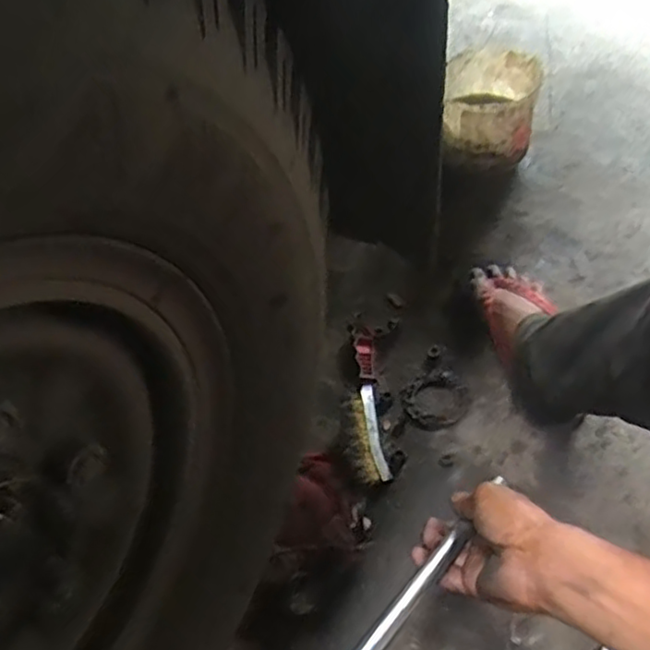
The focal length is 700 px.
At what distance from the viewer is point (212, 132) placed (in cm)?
36.4

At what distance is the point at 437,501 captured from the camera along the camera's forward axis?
821 millimetres

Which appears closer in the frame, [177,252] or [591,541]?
[177,252]

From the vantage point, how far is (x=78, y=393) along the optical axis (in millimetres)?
447

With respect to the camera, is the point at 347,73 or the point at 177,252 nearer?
the point at 177,252

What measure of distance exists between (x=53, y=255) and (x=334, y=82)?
1.080 feet

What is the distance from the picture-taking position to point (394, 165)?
630mm

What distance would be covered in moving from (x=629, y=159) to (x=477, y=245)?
27.5 cm

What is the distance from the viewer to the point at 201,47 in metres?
0.345

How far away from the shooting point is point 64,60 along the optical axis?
269 mm

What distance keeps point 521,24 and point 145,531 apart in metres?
1.183

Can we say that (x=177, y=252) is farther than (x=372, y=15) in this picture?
No

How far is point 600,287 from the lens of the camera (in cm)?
91.1

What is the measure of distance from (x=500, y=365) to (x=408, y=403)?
0.415ft

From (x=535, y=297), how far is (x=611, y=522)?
0.975ft

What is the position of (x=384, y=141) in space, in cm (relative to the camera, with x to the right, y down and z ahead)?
(5.2, -16.1, 61.3)

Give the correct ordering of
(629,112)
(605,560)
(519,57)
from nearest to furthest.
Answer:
(605,560), (519,57), (629,112)

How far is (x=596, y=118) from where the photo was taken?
1136mm

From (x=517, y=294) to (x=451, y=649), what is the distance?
0.433m

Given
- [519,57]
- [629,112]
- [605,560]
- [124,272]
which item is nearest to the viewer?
[124,272]

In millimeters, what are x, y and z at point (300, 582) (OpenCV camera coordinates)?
(-26, 278, 752)

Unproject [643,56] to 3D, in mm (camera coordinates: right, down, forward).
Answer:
(566, -477, 1239)

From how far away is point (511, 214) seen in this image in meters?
1.066
